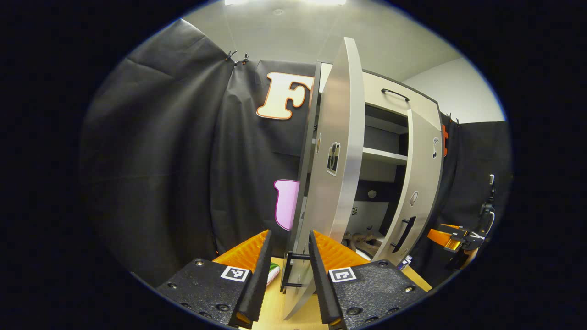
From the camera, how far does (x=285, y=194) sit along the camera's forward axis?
711 millimetres

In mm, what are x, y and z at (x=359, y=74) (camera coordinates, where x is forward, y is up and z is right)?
(116, 111, 71)

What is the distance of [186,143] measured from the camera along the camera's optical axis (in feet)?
1.663

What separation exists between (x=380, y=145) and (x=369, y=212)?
1.278 feet

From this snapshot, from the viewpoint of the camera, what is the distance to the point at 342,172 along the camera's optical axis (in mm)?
125

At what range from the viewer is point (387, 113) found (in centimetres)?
39.5

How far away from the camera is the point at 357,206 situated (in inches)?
25.63

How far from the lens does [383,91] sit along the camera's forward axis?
0.367m

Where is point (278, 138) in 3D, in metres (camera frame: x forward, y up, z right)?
(0.709, 0.158, -0.075)

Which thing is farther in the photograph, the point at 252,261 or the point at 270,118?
the point at 270,118

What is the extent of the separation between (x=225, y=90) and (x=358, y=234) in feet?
3.741

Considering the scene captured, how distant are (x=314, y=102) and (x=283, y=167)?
16.18 inches

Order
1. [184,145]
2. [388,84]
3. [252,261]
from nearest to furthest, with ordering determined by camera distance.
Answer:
1. [252,261]
2. [388,84]
3. [184,145]

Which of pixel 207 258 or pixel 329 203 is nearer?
pixel 329 203

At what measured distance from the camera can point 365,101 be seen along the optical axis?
14.69 inches

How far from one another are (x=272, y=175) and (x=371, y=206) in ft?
1.755

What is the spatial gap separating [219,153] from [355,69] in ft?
2.322

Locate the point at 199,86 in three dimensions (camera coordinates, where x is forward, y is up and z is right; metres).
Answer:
(0.484, 0.425, -0.441)

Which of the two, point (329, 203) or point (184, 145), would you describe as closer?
point (329, 203)

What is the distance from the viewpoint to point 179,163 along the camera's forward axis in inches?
19.12

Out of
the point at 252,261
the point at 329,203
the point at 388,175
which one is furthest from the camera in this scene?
the point at 388,175

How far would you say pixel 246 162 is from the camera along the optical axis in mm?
707

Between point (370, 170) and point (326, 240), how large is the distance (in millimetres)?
620
